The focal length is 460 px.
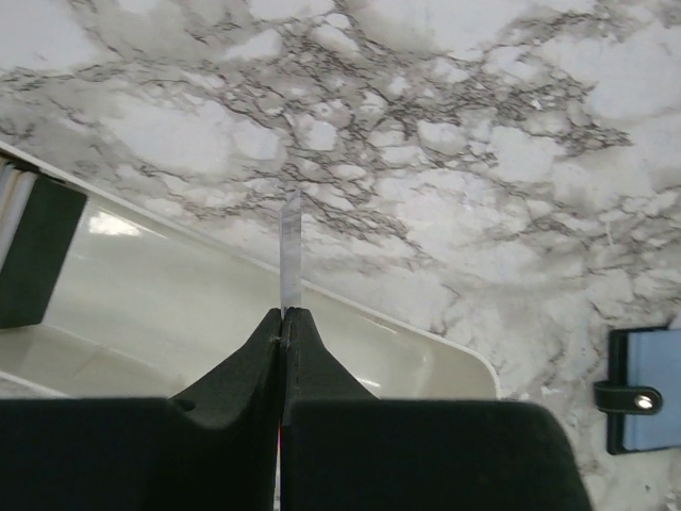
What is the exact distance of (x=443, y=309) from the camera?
0.347m

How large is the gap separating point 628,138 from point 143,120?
0.371m

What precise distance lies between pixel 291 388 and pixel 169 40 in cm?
28.6

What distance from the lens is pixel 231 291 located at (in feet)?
1.002

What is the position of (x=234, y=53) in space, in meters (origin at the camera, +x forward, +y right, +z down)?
(0.304, -0.071, -0.135)

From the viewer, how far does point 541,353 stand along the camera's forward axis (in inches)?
14.54

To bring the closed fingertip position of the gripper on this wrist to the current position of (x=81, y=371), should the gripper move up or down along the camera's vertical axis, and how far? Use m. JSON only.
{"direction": "down", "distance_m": 0.044}

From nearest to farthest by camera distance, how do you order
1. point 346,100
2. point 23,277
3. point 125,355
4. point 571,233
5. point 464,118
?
point 23,277 → point 125,355 → point 346,100 → point 464,118 → point 571,233

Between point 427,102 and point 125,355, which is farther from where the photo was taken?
point 427,102

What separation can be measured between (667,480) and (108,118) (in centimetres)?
52.1

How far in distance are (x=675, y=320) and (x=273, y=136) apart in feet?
1.175

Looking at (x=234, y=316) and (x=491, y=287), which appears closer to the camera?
(x=234, y=316)

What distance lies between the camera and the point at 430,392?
1.132 feet

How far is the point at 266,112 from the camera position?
0.311 meters

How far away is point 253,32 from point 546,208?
0.828 feet

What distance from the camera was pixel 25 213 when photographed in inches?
8.87

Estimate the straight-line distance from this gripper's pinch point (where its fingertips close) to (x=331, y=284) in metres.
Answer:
0.177

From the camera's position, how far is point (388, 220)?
0.334 metres

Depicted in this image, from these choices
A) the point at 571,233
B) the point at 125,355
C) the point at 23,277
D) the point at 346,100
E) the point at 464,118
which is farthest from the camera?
the point at 571,233

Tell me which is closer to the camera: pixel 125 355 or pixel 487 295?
pixel 125 355

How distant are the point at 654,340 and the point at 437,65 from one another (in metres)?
0.276

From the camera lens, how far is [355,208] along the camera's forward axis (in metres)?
0.328

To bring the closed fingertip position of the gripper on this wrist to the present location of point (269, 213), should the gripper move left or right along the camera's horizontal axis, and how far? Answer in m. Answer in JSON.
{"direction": "left", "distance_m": 0.031}

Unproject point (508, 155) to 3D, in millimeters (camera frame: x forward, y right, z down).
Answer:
(358, 126, -75)

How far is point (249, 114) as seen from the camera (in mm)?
308

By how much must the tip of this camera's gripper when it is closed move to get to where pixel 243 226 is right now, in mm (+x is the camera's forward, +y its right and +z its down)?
(160, -48, -40)

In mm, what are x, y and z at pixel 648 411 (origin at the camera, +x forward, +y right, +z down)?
(353, 227, 116)
